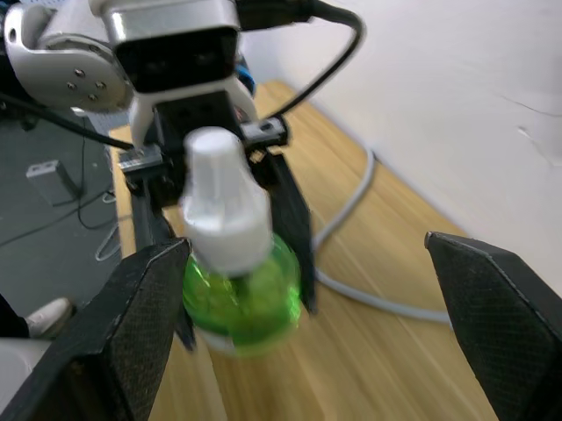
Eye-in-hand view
Work out how far point x=393, y=241 is from the camera's viewpoint.
a) 293mm
b) 477mm
a
Work out how far point x=27, y=27 is from the camera's viewpoint.
a) 123mm
b) 191mm
b
Work out how far point x=522, y=17 is from the camera's viewpoint.
a) 125mm
b) 42mm
c) 216mm
d) 72mm
c
Work out how far point x=390, y=367 is from the camera's viewpoint.
a) 67mm
b) 122mm
c) 37mm
d) 221mm
d
Work out how far point x=475, y=354 is from the camera's viewpoint.
a) 77mm
b) 249mm
c) 139mm
a
Work out how far point x=491, y=235 is from the camera's viewpoint.
a) 31mm
b) 310mm
c) 144mm
d) 67mm
b
